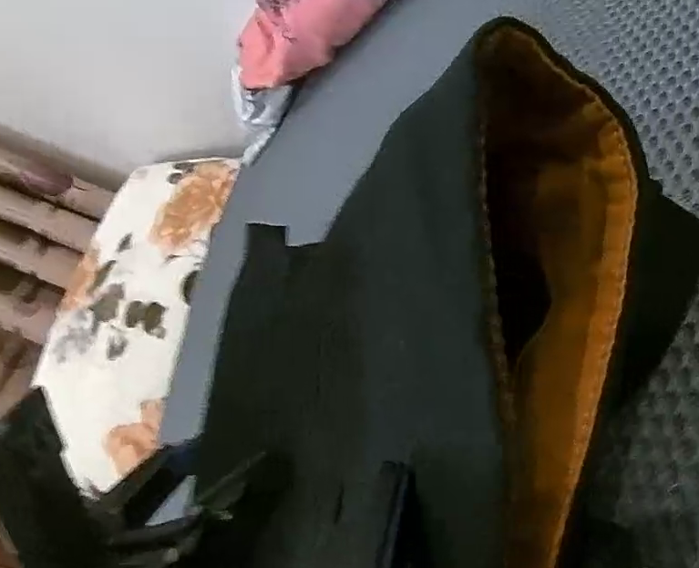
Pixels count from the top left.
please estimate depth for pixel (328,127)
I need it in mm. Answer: Depth: 474 mm.
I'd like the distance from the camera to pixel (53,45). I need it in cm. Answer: The depth is 84.9 cm.
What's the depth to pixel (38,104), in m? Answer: Roughly 1.021 m.
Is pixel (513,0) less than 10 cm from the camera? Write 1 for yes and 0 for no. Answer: 0
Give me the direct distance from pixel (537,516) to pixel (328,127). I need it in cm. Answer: Straight line: 42.8 cm.
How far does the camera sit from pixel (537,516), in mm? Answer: 87 mm from the camera.
